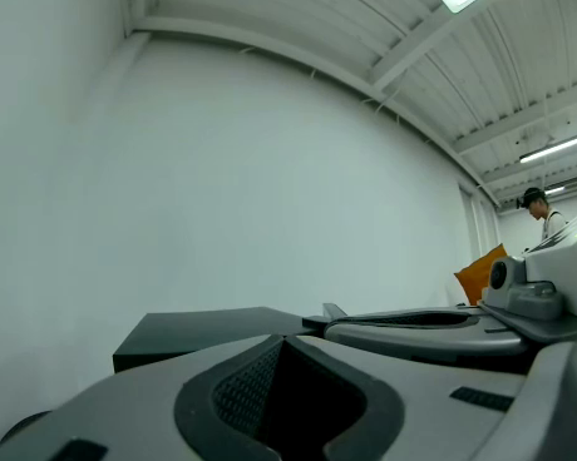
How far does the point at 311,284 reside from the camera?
92.2 centimetres

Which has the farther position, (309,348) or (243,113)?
(243,113)

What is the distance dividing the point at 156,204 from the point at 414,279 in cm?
175.5

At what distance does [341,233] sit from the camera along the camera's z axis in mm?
1076

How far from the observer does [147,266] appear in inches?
24.68

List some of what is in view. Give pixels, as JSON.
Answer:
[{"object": "person", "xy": [541, 212]}]

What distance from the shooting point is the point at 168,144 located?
760 mm

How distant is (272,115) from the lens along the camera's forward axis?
105.5cm

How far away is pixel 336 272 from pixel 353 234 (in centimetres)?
26.2

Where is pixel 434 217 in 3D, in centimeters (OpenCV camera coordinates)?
(150.1, -15.3, 169.2)

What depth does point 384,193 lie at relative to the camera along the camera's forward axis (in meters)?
1.35

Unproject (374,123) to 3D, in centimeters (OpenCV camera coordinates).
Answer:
(78.6, -98.7, 154.8)

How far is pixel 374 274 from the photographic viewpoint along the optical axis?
1.13m

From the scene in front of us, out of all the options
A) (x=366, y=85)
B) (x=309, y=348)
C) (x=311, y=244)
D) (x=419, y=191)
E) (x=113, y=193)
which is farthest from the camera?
(x=419, y=191)

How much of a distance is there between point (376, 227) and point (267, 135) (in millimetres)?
901

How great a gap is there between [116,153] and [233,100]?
2.257 feet

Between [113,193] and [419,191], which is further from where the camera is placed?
[419,191]

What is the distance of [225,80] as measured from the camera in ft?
3.20
